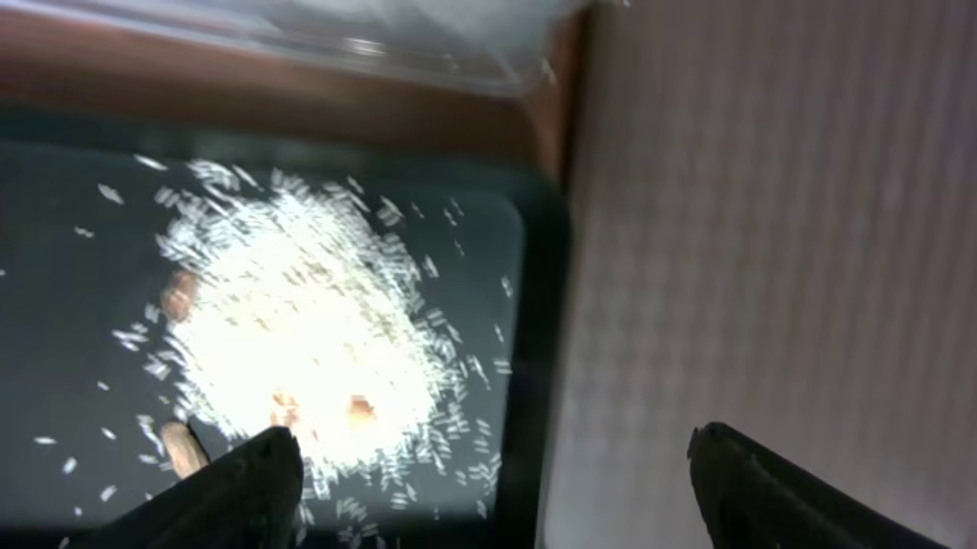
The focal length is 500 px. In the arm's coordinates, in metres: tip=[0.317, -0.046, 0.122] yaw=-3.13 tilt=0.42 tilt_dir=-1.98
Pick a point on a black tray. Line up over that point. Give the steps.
Black tray: at (66, 151)
Spot straight below the gripper: (438, 329)
Offset right in the picture ≈ -0.144 m
Offset up in the picture ≈ 0.072 m
Picture right, in the arm's axes = (cos(yaw), sin(yaw)) = (cos(-3.13), sin(-3.13)) = (-1.000, -0.012)
Picture up, in the arm's axes = (-sin(yaw), cos(yaw)) = (0.012, -1.000)
Move = offset right * picture right + offset up * picture up = -0.144 * (-1.000, -0.012) + 0.072 * (0.012, -1.000) = (0.145, -0.070) m
Goal = tip + move = (0.317, -0.046) + (0.145, -0.070) = (0.462, -0.116) m
Distance to move = sqrt(0.145^2 + (-0.070)^2) = 0.161 m
Lined up before the move (within 0.02 m)? 0.161 >= 0.02, so no
